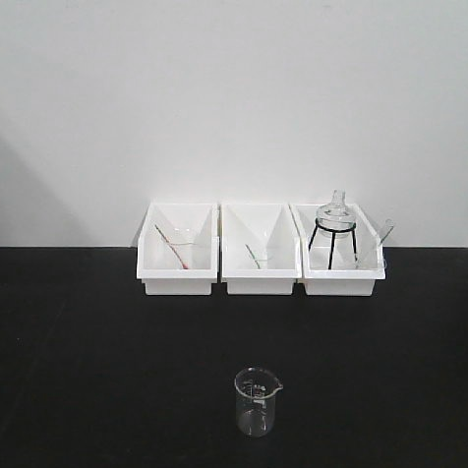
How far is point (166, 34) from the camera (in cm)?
96.4
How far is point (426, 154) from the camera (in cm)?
107.3
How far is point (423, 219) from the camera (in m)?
1.137
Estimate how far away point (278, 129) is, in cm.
104.0
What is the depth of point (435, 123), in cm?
104.2
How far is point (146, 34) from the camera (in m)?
0.965
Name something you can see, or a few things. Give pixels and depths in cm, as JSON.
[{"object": "small glass beaker in bin", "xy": [182, 237], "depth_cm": 111.8}, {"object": "black wire tripod stand", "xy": [351, 229], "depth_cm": 104.0}, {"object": "round glass flask", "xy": [333, 223], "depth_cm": 97.2}, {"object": "red-tipped glass rod", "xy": [183, 263], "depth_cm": 106.7}]
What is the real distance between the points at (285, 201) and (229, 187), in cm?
13.2
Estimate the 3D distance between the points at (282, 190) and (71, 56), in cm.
52.7
